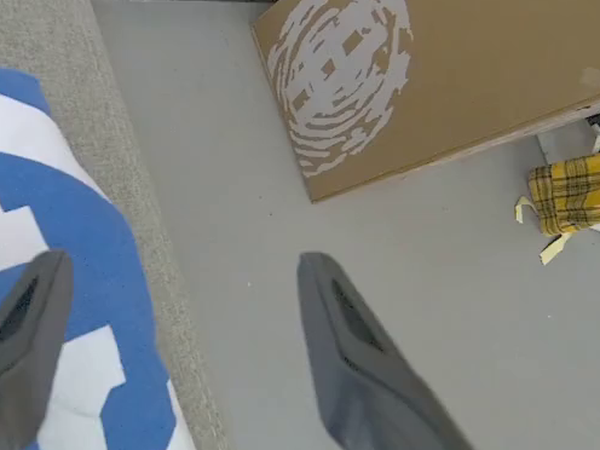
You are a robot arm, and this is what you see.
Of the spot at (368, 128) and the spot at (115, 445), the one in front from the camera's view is the spot at (115, 445).
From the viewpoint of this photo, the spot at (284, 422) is 25.7 in away.
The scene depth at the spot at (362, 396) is 3.2 in.
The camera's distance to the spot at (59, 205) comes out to 6.0 in.
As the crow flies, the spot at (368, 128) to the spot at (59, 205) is 20.9 in.
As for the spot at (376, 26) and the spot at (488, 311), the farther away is the spot at (488, 311).
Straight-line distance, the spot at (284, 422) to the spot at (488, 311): 15.3 in.
